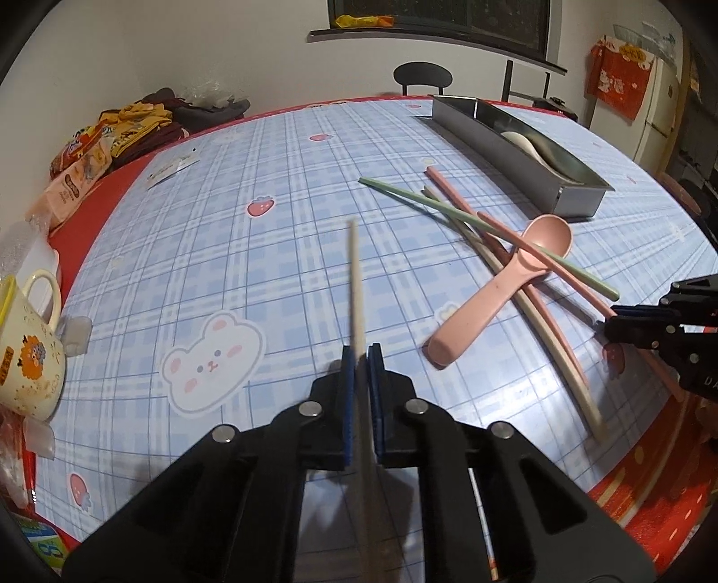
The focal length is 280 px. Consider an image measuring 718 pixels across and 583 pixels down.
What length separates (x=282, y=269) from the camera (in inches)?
6.70

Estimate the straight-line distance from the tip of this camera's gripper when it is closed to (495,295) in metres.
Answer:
0.078

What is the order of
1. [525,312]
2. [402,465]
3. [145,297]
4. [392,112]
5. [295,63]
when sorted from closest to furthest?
[402,465]
[525,312]
[145,297]
[392,112]
[295,63]

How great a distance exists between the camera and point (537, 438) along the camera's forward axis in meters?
0.097

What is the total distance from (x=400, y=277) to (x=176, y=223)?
0.213 m

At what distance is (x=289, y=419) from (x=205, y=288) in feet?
0.419

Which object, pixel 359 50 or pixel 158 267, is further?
pixel 359 50

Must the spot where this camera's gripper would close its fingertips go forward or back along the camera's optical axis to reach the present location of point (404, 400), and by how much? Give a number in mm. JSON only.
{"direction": "back", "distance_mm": 46}

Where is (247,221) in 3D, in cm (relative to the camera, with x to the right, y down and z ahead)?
(-9.1, -5.4, 20.6)

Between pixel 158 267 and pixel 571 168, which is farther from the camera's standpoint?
pixel 571 168

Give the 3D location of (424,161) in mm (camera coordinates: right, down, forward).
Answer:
(67, -130, 260)

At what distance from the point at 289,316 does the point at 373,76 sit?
4.197ft

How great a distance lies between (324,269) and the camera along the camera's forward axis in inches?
6.64

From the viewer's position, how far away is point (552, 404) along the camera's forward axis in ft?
0.347

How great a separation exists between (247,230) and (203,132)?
405 millimetres

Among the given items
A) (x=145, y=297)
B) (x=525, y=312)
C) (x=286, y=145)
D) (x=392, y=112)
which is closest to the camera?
(x=525, y=312)

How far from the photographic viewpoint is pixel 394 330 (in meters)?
0.140

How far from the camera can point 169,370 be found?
12.6 cm

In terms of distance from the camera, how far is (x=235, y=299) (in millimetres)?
157

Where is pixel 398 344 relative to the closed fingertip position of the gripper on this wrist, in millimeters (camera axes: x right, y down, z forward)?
(20, -7, 4)

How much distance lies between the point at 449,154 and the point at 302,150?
0.168m

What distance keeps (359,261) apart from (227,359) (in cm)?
9.7

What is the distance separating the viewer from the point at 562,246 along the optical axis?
6.07 inches

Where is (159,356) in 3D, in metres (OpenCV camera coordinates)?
(-0.120, 0.042, 0.132)

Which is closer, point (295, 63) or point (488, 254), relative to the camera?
point (488, 254)

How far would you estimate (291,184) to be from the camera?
23.8cm

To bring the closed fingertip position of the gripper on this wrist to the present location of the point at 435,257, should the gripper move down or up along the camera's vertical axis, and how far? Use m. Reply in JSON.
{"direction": "up", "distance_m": 0.054}
